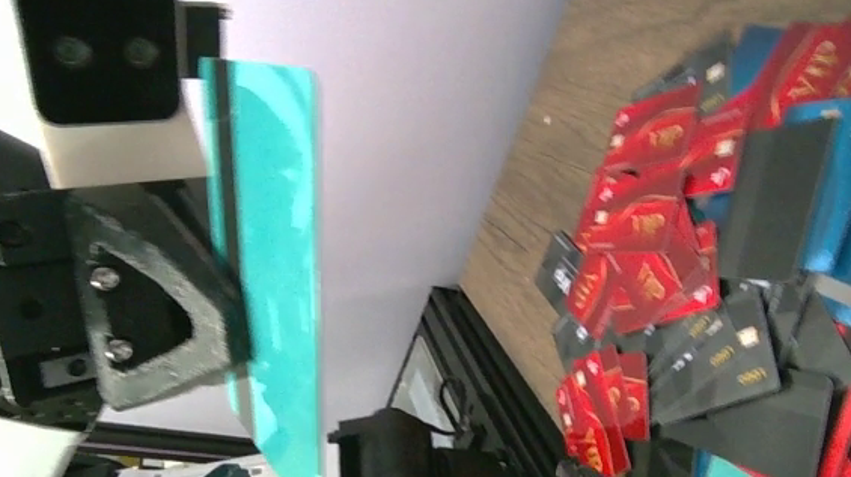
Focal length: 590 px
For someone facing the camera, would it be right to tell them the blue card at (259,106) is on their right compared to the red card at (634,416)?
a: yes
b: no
a
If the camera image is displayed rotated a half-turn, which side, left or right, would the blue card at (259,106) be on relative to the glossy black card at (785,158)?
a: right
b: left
a
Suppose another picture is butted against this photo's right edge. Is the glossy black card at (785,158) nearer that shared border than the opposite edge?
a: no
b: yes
b
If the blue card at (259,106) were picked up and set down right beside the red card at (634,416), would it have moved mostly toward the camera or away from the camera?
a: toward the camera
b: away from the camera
b
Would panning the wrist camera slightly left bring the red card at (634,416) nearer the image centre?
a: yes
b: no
b
